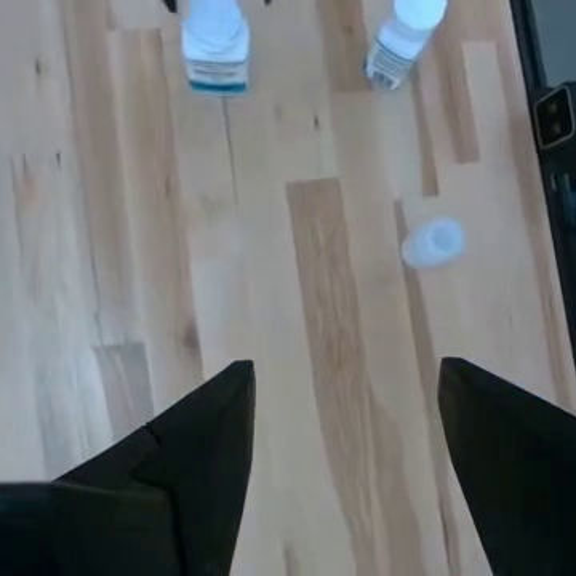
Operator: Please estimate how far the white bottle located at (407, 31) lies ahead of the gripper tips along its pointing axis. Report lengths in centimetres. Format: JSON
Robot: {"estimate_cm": 32.9}
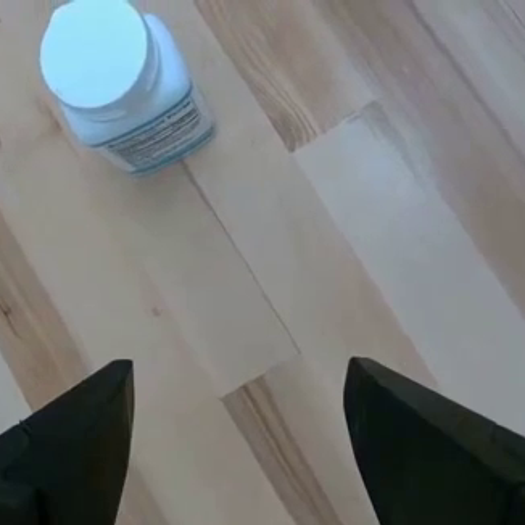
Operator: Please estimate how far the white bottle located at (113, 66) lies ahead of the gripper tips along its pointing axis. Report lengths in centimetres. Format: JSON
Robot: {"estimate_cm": 9.2}
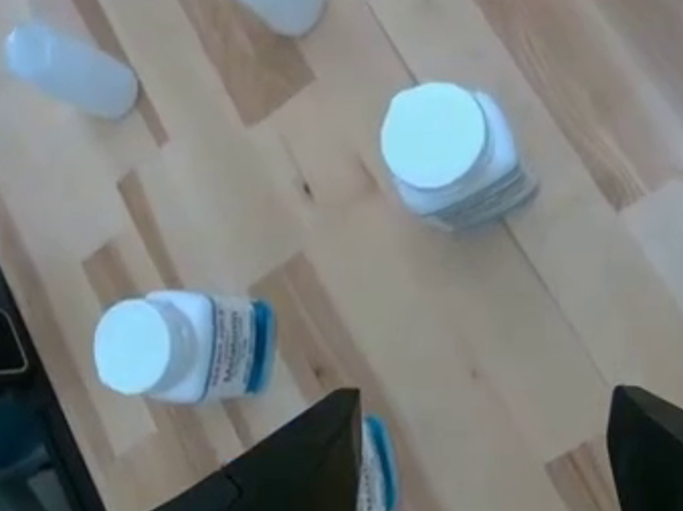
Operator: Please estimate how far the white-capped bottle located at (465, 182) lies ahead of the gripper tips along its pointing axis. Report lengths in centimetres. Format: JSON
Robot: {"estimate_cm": 14.3}
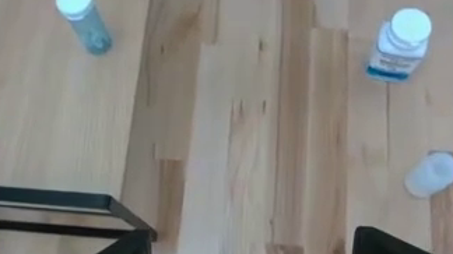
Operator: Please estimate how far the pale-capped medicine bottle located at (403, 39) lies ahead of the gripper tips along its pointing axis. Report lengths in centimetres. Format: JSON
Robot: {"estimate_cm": 36.5}
